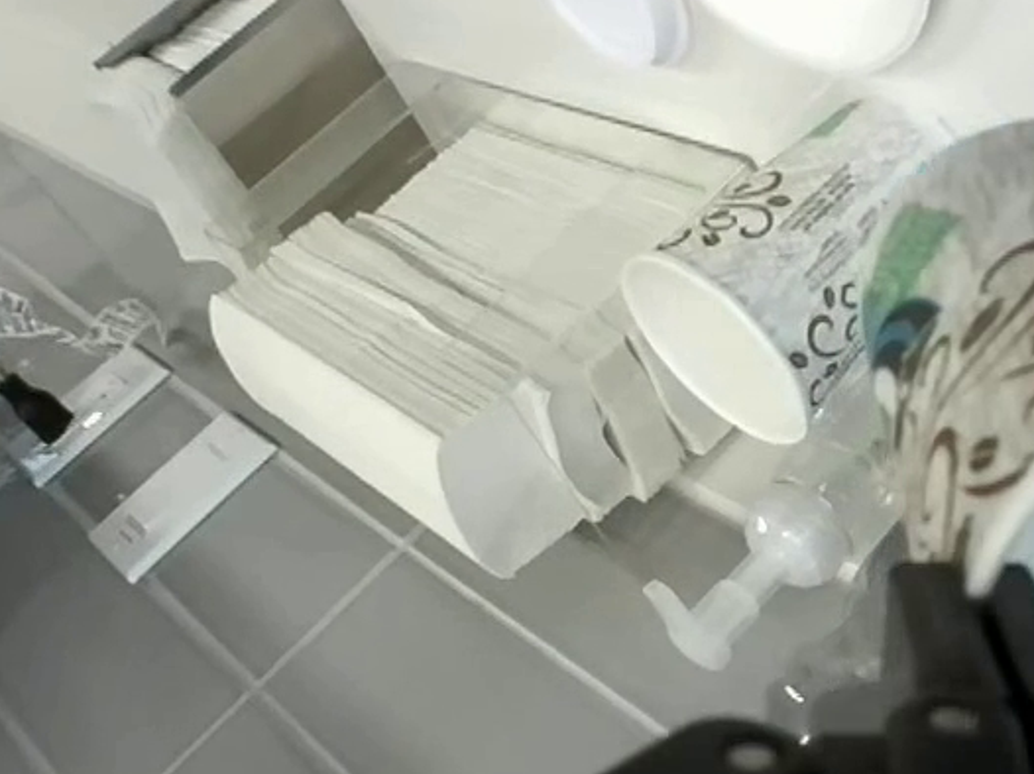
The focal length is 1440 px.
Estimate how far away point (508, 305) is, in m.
0.656
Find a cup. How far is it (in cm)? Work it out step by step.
Pixel: (738, 291)
Edge pixels: (687, 387), (892, 106)
Size in pixels = sqrt((892 - 687)^2 + (387 - 106)^2) = 348 px
True size: about 12.4 cm
Depth = focal length * true size / size in pixels = 1440 * 12.4 / 348 = 51.3 cm
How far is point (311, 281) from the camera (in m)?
0.717
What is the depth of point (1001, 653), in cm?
14.6
